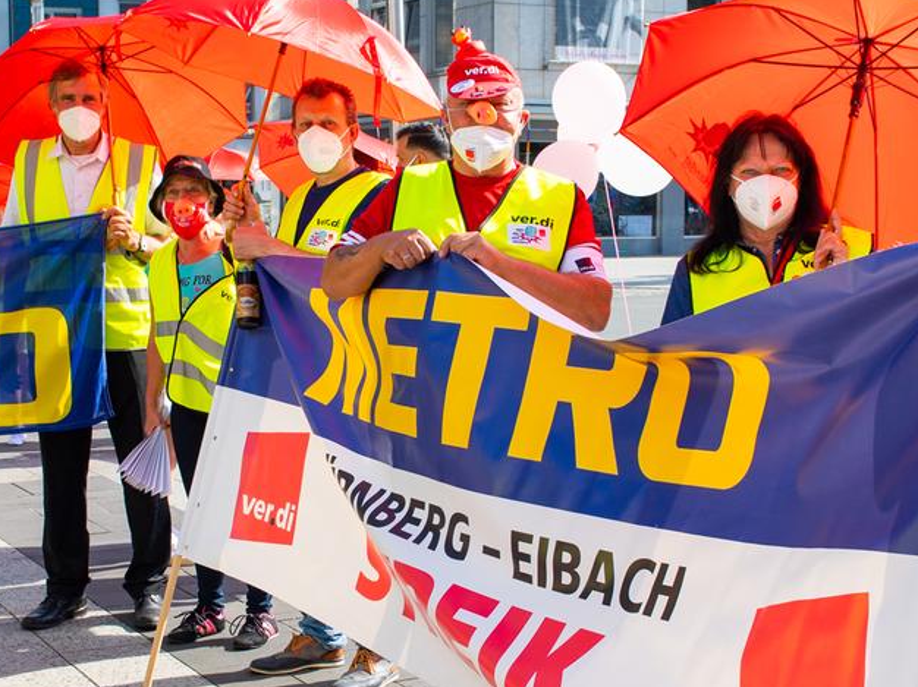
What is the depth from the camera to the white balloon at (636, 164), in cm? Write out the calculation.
Edges: (601, 143), (657, 193)
Physical span across the line of sight ≈ 31.7 cm
Apparent span = √((657 - 601)² + (193 - 143)²) = 75 px
Focal length ≈ 1530 px
Depth = focal length · physical span / apparent span = 1530 · 31.7 / 75 = 646.7 cm
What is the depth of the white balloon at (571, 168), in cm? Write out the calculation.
Edges: (538, 153), (596, 186)
Physical span across the line of sight ≈ 26.6 cm
Apparent span = √((596 - 538)² + (186 - 153)²) = 67 px
Depth = focal length · physical span / apparent span = 1530 · 26.6 / 67 = 607.4 cm
